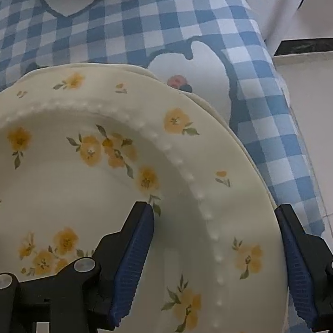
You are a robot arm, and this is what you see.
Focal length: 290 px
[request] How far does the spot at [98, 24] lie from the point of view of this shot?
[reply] approx. 20.4 centimeters
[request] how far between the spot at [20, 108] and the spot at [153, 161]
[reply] approx. 8.0 centimeters
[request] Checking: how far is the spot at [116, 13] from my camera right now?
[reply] approx. 20.6 centimeters
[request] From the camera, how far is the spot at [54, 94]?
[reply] approx. 13.6 centimeters
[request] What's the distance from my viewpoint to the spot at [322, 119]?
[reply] approx. 92.8 centimeters
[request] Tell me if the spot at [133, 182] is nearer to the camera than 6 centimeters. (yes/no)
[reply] no
